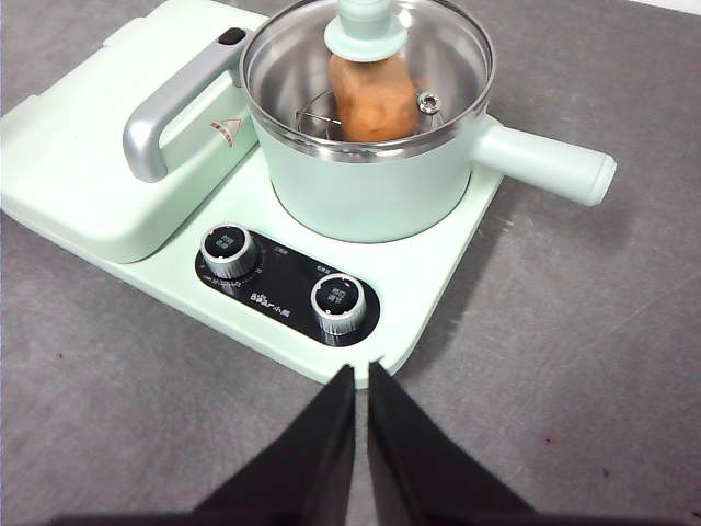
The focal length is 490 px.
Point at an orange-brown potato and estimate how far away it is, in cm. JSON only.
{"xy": [376, 99], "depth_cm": 30.8}
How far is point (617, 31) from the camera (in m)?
0.56
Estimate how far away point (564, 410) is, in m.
0.33
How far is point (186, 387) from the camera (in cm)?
35.1
